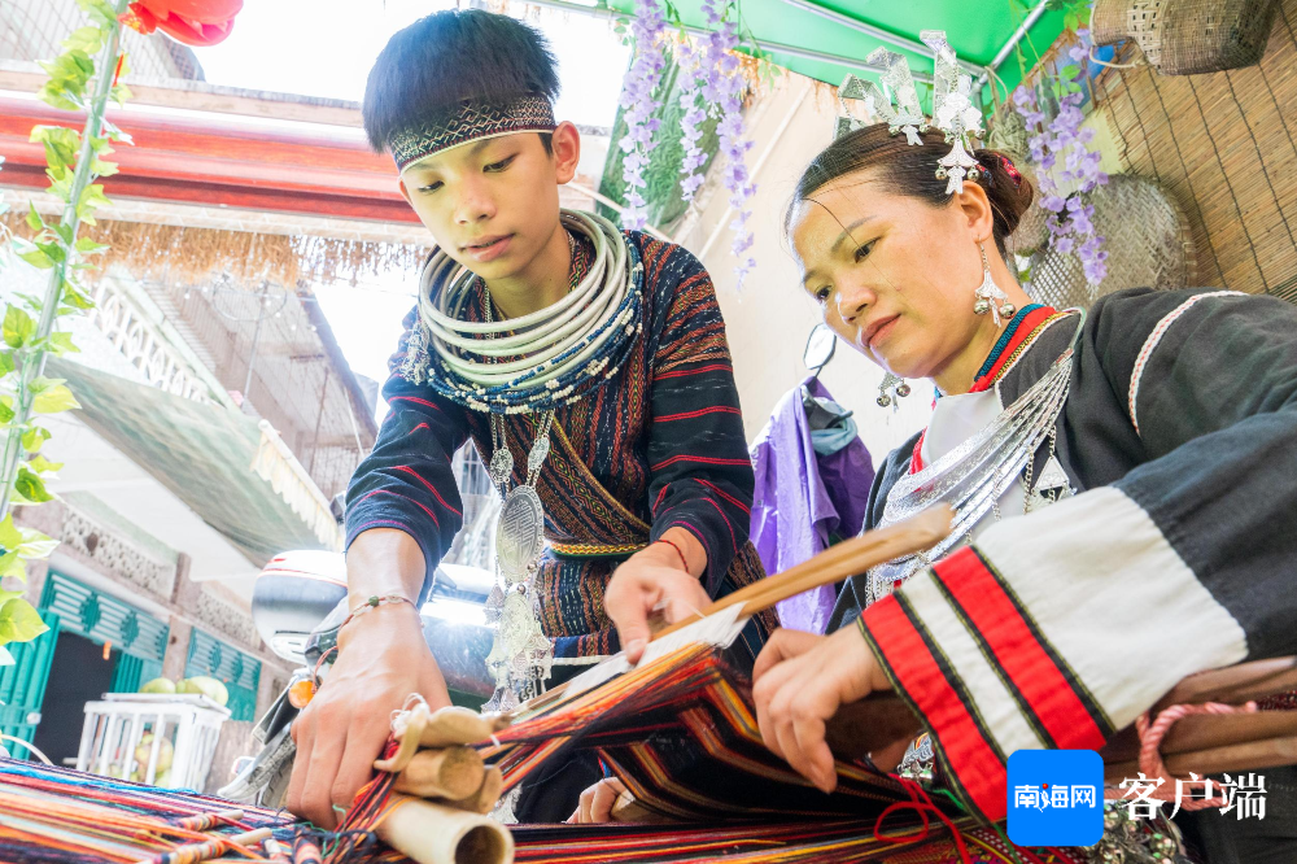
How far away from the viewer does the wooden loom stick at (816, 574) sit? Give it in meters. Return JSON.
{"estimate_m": 0.74}
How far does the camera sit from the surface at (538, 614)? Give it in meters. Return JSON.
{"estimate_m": 1.28}
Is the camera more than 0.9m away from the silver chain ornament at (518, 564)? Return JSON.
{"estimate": true}
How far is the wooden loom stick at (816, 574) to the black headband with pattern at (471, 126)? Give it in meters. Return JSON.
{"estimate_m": 0.63}
